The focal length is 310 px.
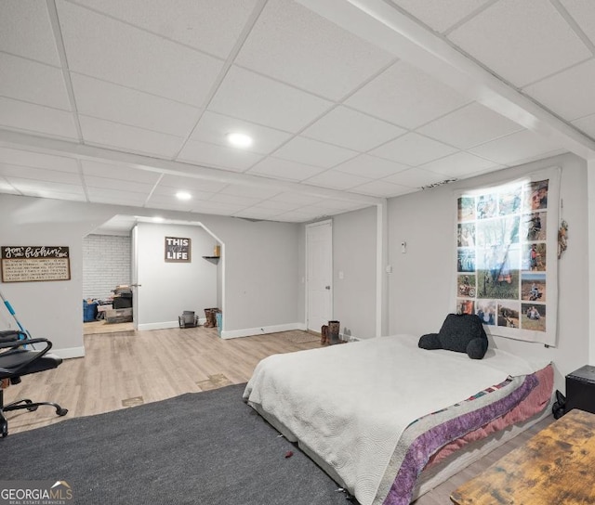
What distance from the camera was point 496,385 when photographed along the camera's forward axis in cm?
243

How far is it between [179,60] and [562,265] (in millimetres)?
3493

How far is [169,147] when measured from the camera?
2.69m

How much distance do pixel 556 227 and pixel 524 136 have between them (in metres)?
1.00

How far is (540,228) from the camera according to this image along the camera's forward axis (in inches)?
118

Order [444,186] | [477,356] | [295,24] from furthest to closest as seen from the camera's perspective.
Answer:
1. [444,186]
2. [477,356]
3. [295,24]

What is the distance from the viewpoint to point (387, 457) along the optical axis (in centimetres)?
174

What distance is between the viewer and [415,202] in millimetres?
4305

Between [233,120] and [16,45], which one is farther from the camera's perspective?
[233,120]

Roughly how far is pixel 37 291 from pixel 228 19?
490 cm

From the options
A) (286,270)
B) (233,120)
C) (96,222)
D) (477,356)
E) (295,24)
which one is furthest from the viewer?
(286,270)

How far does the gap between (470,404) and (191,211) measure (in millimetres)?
4993

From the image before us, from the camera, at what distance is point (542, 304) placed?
296 centimetres

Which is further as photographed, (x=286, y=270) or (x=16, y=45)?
(x=286, y=270)

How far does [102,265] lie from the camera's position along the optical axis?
8.62m

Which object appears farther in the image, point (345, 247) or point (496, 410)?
point (345, 247)

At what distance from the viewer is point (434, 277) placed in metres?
3.99

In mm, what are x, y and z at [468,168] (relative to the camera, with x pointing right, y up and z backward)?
(1787, 882, -3236)

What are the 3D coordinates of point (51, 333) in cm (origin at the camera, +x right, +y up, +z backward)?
(-358, -118, -449)

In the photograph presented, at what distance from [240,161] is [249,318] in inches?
159

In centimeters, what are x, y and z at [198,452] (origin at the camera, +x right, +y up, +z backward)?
(-74, -151, -232)

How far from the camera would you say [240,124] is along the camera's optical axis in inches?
88.5

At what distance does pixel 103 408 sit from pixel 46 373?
1673 millimetres
